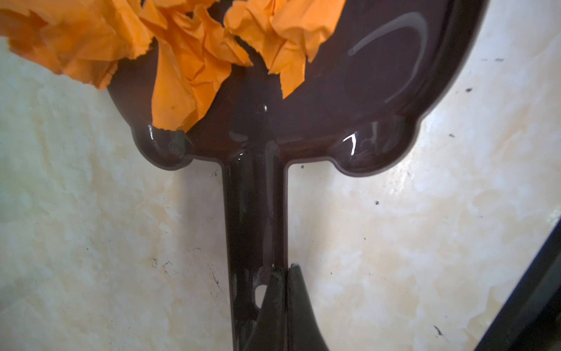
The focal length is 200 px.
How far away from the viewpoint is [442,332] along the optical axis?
0.417 feet

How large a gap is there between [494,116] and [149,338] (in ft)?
1.040

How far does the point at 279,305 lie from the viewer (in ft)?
0.218

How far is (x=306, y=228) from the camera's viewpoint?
0.420ft

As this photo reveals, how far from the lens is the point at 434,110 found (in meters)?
0.096

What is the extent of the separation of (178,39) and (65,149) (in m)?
0.151

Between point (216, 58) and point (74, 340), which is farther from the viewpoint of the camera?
point (74, 340)

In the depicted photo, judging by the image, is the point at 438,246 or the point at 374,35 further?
the point at 438,246

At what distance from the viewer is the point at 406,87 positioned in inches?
3.67

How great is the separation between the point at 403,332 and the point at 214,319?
0.485ft

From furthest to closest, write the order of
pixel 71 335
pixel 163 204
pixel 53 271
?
pixel 71 335
pixel 53 271
pixel 163 204

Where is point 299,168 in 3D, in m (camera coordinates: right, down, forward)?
(0.010, 0.001, 0.118)

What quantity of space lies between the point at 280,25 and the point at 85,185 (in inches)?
7.62

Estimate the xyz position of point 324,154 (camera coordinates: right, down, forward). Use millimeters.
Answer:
(21, -6, 99)

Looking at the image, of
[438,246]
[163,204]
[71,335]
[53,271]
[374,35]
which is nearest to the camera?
[374,35]

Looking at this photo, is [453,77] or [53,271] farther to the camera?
[53,271]

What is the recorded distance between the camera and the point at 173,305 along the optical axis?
17.7cm

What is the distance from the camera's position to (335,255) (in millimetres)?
128

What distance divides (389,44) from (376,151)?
0.045m

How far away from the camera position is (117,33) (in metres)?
0.077

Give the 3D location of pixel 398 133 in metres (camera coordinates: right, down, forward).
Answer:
(0.056, -0.016, 0.096)

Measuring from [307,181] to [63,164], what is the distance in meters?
0.199

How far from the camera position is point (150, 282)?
0.175m
